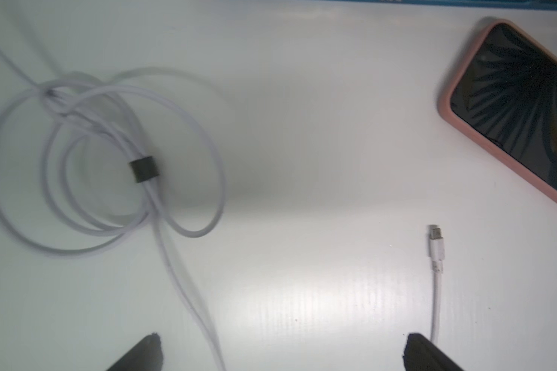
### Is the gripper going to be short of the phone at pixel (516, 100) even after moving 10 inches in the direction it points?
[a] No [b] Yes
a

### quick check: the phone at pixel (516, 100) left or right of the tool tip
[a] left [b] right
b

